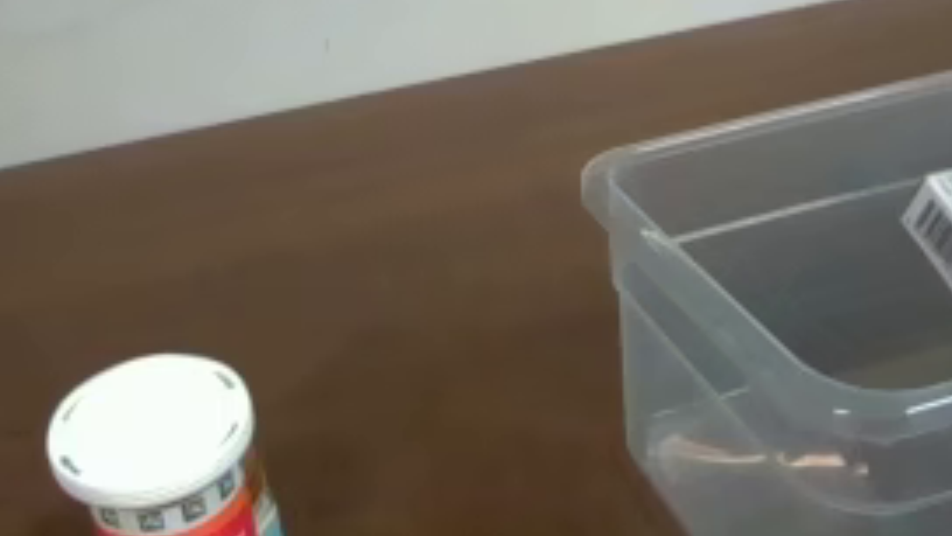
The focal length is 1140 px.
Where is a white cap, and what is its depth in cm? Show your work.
Location: (152, 429)
Edge pixels: (50, 464), (246, 398)
Apparent span = sqrt((246 - 50)**2 + (464 - 398)**2) = 207 px
Actual span ~ 3.3 cm
Depth = focal length * actual span / apparent span = 1140 * 3.3 / 207 = 18.2 cm
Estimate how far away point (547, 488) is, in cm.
35.8
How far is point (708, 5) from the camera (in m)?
0.681
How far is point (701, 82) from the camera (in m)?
0.611
